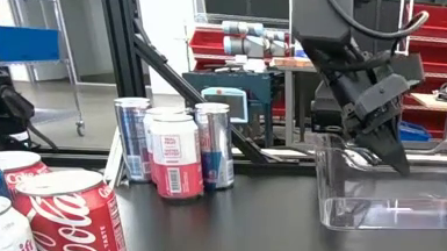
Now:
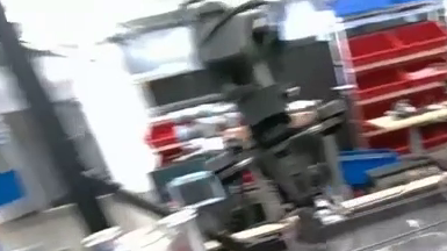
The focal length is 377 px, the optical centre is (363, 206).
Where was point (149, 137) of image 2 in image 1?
[190, 41]
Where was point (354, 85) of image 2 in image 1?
[409, 53]
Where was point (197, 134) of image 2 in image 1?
[243, 50]
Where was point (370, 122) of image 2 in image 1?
[414, 95]
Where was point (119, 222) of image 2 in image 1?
[151, 98]
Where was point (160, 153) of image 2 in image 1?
[197, 60]
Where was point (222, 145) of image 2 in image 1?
[263, 70]
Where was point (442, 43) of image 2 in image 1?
out of view
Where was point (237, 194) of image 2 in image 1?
[262, 124]
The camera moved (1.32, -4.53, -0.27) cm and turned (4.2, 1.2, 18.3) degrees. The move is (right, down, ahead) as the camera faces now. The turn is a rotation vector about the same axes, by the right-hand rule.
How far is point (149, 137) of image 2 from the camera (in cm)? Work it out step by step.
Same point in image 1: (190, 41)
Lens distortion: small
Corrected for the turn = (190, 41) rotated by (-4.2, -1.2, -18.3) degrees = (146, 133)
Shift in y = 133 - 137 = -4 px, too small to triangulate
Depth ≈ 290.9 cm
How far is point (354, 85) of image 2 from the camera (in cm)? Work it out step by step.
Same point in image 1: (409, 53)
Lens distortion: small
Corrected for the turn = (409, 53) rotated by (-4.2, -1.2, -18.3) degrees = (355, 79)
Shift in y = 79 - 85 = -6 px, too small to triangulate
Depth ≈ 302.9 cm
